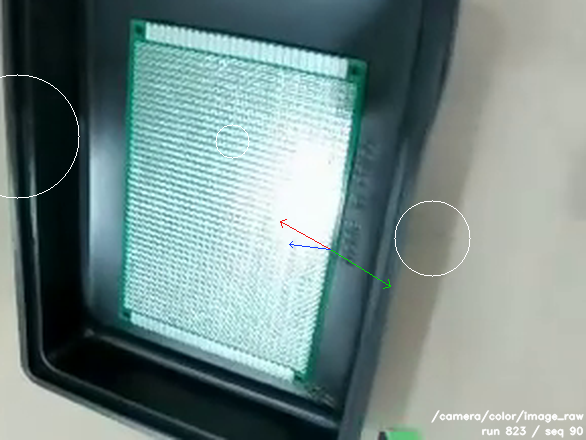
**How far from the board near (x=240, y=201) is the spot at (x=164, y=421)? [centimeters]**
Roughly 8.7 cm

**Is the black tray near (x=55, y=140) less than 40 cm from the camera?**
Yes

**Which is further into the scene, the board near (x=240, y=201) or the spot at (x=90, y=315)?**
The spot at (x=90, y=315)

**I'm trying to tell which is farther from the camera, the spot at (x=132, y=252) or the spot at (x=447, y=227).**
The spot at (x=132, y=252)

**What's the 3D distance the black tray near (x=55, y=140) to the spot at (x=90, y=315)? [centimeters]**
Roughly 8.1 cm

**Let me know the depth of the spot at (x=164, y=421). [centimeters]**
Roughly 25.9 cm

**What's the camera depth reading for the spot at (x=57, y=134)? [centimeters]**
Roughly 24.2 cm

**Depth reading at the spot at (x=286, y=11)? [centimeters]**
Roughly 21.2 cm

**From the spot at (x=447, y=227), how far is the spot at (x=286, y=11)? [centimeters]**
Roughly 8.2 cm

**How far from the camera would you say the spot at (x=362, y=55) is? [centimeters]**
Roughly 20.9 cm

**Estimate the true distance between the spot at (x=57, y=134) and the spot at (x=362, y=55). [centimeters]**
Roughly 10.9 cm

